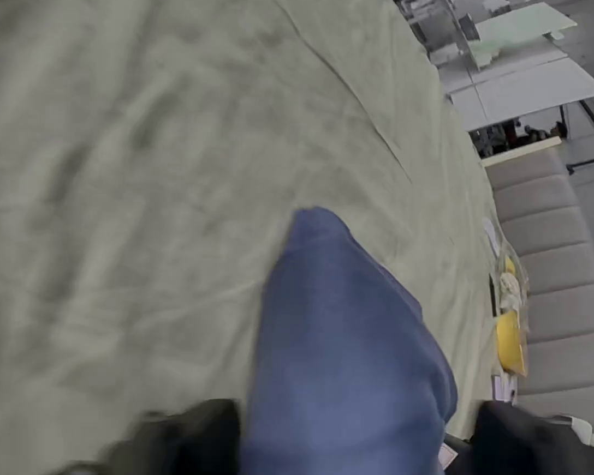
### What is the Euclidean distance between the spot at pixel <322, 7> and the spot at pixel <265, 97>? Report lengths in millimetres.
Around 188 millimetres.

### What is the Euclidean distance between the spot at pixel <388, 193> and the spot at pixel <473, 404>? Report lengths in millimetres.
Around 306 millimetres.

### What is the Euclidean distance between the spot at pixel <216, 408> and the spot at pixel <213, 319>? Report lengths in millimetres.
Around 30 millimetres.

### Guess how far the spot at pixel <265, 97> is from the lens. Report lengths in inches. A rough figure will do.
It's roughly 6 inches from the lens.

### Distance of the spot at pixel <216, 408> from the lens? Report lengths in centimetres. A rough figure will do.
About 9 centimetres from the camera.

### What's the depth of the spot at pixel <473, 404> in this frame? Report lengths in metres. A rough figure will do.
The spot at pixel <473, 404> sits about 0.32 metres away.

